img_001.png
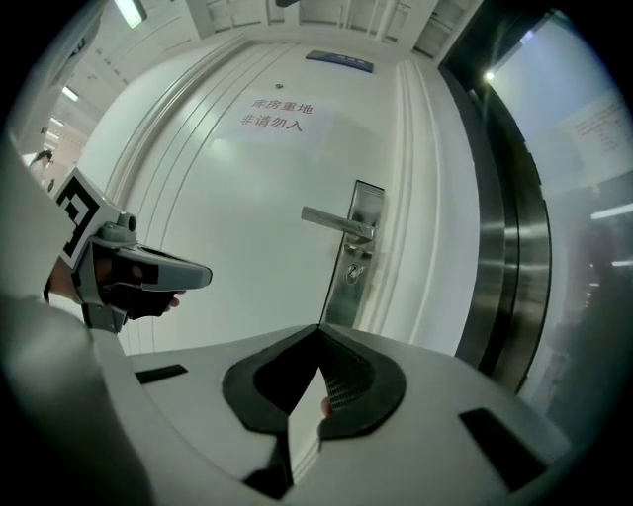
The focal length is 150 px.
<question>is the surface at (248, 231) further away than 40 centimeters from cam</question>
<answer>Nope</answer>
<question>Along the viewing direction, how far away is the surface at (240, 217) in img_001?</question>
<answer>29.5 centimeters</answer>
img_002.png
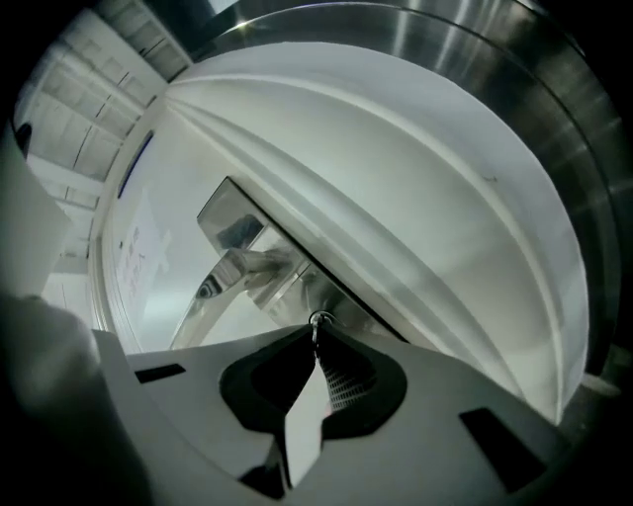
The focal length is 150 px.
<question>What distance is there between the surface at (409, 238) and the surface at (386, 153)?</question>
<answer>6.1 centimeters</answer>
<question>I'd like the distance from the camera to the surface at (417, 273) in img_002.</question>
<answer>9.1 centimeters</answer>
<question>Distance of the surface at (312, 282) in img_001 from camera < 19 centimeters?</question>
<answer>Nope</answer>
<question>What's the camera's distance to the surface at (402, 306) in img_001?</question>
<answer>26.1 centimeters</answer>
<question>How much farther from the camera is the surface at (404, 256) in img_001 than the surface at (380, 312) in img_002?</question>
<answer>15.5 centimeters</answer>
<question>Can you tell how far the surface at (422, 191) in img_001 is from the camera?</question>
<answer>28.0 centimeters</answer>
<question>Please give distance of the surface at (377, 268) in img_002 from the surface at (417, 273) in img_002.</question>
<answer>2.9 centimeters</answer>
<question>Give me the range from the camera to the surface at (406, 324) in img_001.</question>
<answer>25.4 centimeters</answer>
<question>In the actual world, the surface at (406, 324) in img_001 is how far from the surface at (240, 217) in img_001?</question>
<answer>40.6 centimeters</answer>
